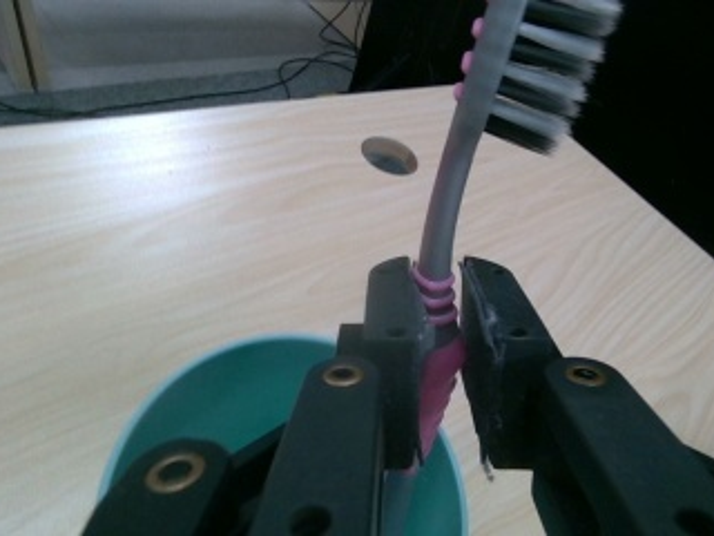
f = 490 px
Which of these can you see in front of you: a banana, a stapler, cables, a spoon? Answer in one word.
Cables
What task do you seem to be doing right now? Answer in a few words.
Moving a toothbrush at a cup
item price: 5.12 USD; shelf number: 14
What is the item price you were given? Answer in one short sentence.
The item price is 5.12 USD.
Need the camera-distance difference: the teal mug located at x=219, y=407 minus the spot at x=431, y=416. Give it in millimeters.
48
Give me the depth of the grey toothbrush located at x=445, y=211. Give it in millimeters.
88
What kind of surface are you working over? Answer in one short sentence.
I am working over a light wood-grain tabletop with a round hole in it.
I'm checking: the spot at x=235, y=304 further than 600mm from the camera? Reply YES or NO.
NO
